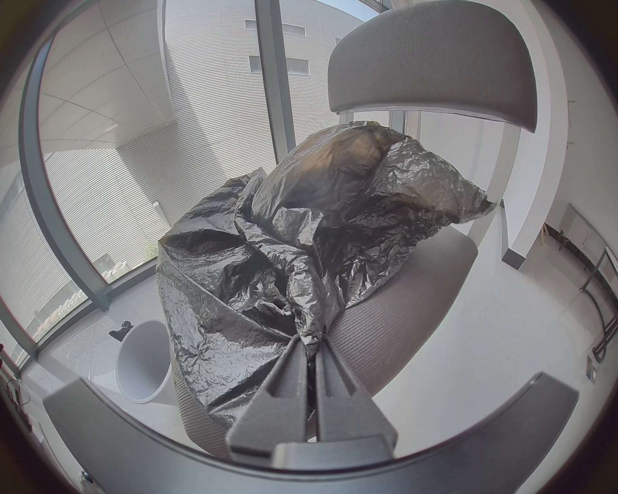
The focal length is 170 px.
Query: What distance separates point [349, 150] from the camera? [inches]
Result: About 4.5 in
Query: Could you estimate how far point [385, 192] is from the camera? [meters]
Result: About 0.122 m
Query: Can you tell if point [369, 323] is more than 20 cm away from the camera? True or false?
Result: False
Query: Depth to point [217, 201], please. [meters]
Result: About 0.214 m
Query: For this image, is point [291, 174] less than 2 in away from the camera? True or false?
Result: False
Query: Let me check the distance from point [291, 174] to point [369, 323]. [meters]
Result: About 0.115 m
